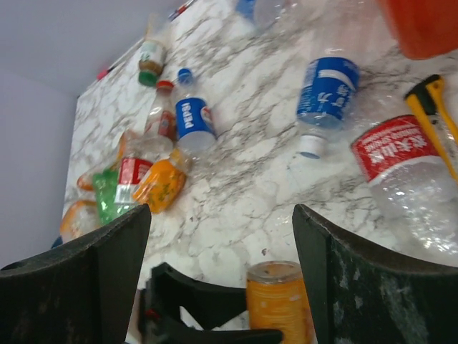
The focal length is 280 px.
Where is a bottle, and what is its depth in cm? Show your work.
Position in the image: (195, 121)
Edge pixels: (176, 112), (210, 110)
Size in pixels = sqrt((210 - 176)^2 + (112 - 110)^2) = 34 px
Real size ≈ 5.9 cm
Depth = focal length * real size / size in pixels = 280 * 5.9 / 34 = 48.6 cm
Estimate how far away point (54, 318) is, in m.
0.07
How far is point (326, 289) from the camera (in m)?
0.10
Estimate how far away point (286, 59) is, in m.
0.44
